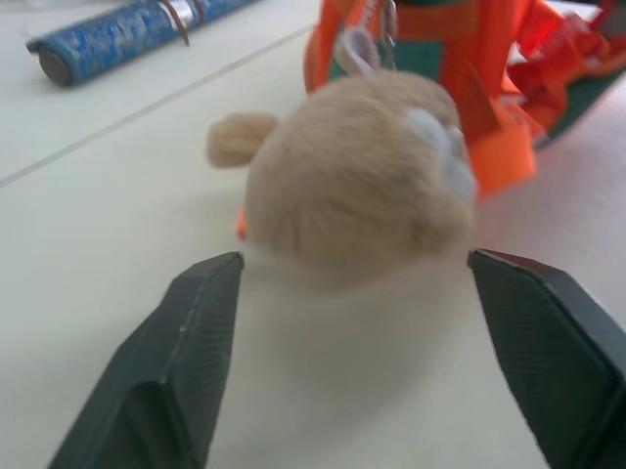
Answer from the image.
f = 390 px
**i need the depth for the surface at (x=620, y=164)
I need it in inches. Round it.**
9 inches

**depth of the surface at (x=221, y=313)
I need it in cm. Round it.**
8 centimetres

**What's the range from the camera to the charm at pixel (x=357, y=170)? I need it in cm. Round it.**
10 centimetres

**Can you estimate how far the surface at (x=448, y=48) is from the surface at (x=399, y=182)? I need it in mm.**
88 millimetres

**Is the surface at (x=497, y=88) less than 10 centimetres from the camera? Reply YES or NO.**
NO

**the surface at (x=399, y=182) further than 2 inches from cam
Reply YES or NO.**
YES

